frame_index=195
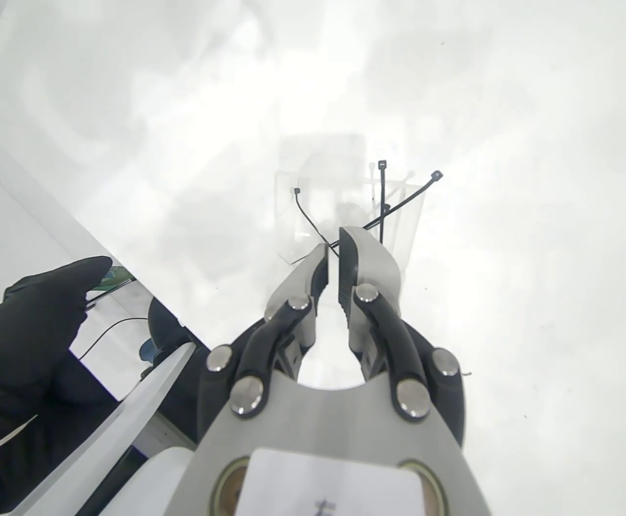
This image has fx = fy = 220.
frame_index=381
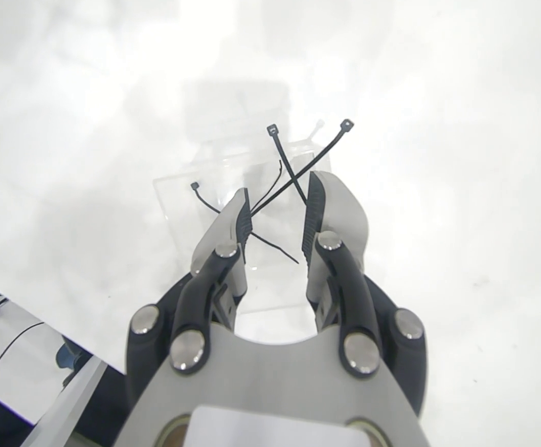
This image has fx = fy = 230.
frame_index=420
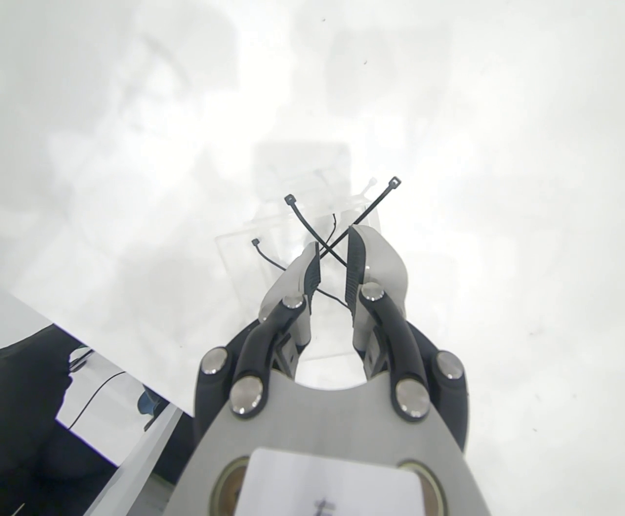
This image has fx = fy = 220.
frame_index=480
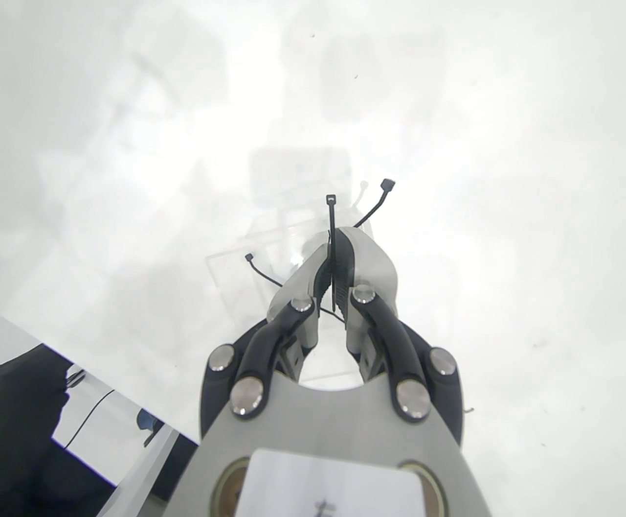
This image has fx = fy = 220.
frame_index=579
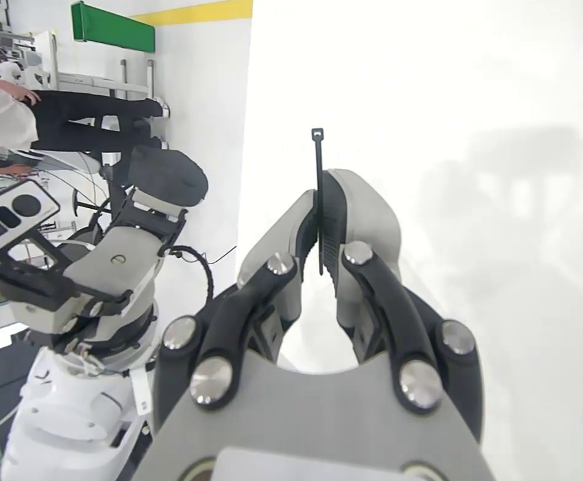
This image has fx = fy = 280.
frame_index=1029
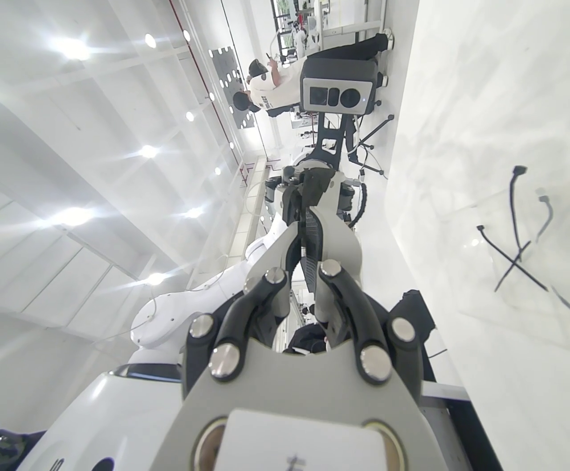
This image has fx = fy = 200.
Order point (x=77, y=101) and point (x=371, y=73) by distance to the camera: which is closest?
point (x=371, y=73)
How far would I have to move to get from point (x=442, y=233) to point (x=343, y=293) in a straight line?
24.4 cm
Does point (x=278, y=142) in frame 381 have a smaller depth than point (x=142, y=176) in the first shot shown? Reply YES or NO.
YES
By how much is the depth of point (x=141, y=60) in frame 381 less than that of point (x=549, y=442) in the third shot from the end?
6.1 cm
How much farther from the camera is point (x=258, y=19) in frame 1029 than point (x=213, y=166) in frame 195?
431.9 cm
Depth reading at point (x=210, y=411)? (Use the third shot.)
6.0 cm
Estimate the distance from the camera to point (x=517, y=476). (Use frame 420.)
21.3 cm
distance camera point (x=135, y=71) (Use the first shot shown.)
16.7 cm
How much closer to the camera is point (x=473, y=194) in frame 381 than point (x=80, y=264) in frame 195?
57.5 cm
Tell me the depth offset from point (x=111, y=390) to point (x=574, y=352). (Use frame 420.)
-95.2 cm
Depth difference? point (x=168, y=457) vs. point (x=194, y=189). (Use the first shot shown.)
4.2 cm
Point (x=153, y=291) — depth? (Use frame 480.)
17.3 cm
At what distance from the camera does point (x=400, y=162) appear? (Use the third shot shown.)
14.5 cm
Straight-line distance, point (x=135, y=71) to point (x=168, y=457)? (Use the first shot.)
36.6 cm
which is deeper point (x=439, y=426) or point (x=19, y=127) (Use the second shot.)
point (x=439, y=426)
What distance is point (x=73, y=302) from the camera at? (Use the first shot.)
62.3 cm
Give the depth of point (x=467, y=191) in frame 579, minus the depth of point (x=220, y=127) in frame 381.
8.4 cm
